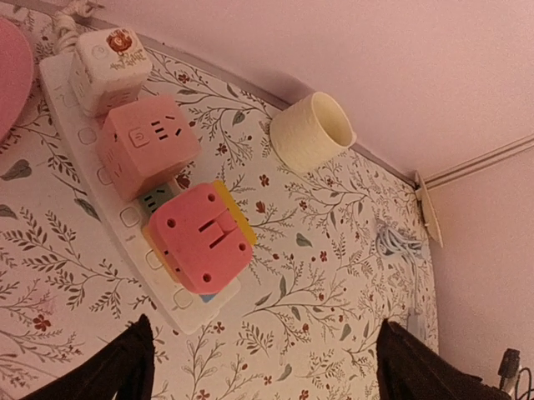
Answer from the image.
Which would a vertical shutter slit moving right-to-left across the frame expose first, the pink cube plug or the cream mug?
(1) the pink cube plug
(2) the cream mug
2
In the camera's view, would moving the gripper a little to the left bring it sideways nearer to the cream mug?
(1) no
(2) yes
1
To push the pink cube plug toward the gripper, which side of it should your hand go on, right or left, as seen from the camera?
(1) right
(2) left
2
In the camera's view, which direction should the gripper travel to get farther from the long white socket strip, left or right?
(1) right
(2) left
1
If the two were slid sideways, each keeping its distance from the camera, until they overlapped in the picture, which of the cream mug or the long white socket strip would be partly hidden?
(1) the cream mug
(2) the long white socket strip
1
